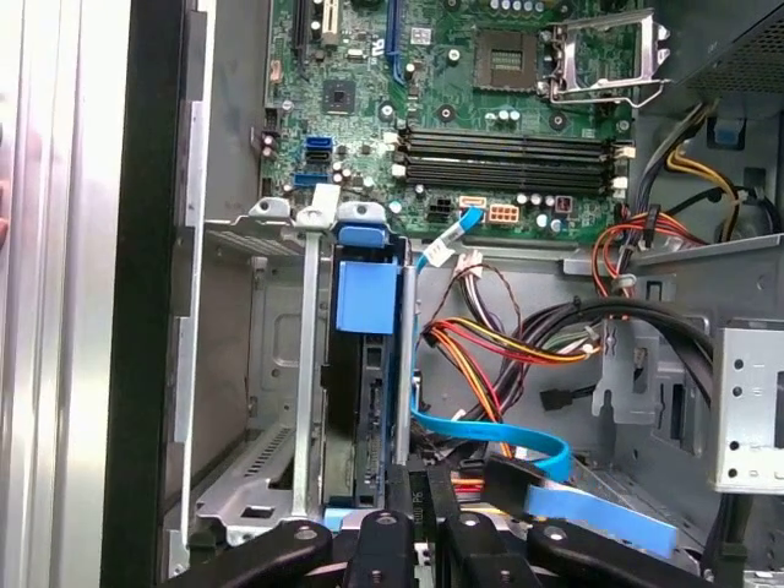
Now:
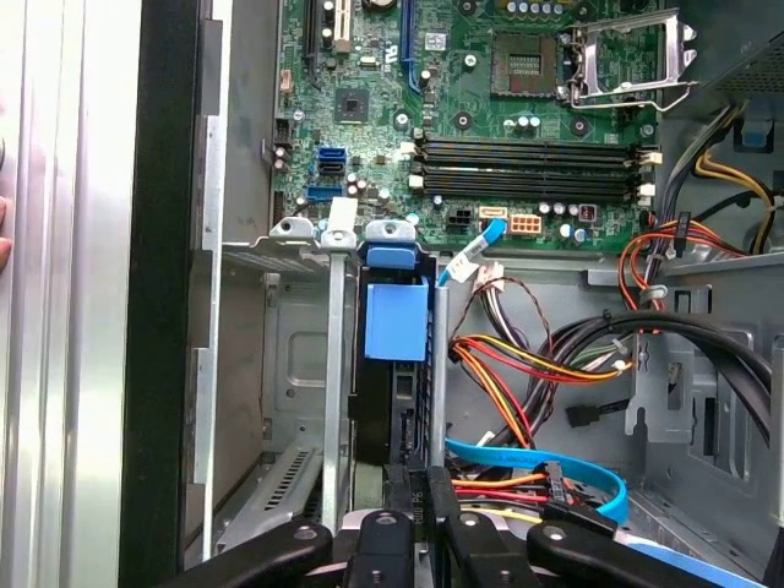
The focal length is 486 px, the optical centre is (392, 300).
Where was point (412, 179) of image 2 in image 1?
[395, 168]
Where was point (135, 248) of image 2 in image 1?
[122, 222]
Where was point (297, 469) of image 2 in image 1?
[278, 443]
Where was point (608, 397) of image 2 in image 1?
[580, 382]
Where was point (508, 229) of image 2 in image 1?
[487, 218]
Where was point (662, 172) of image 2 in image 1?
[636, 166]
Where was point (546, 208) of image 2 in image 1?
[524, 199]
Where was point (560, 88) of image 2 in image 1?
[540, 84]
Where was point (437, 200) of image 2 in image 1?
[419, 189]
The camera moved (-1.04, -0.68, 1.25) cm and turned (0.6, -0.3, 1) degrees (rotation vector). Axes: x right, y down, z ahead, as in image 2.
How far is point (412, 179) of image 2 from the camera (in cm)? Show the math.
Same point in image 1: (395, 168)
Lens distortion: small
Without the rotation = (395, 168) rotated by (-0.6, 0.3, -1) degrees = (395, 173)
Shift in x = 395 - 412 = -17 px
Pixels from centre = 395 - 392 = 3 px
Depth = (focal length × move right - pixels from centre × move ahead) / shift = (486 × (-1.04) - 3 × 1.25) / (-17) = (-505.44 - 3.75) / (-17) = -509.19 / (-17) = 30.0 cm
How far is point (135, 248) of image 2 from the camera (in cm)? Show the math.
Same point in image 1: (122, 222)
Lens distortion: small
Without the rotation = (122, 222) rotated by (-0.6, 0.3, -1) degrees = (124, 232)
Shift in y = 232 - 248 = -16 px
Pixels from centre = 232 - 300 = -68 px
Depth = (focal length × move down - pixels from centre × move ahead) / shift = (486 × (-0.68) - (-68) × 1.25) / (-16) = (-330.48 - (-85)) / (-16) = -245.48 / (-16) = 15.3 cm
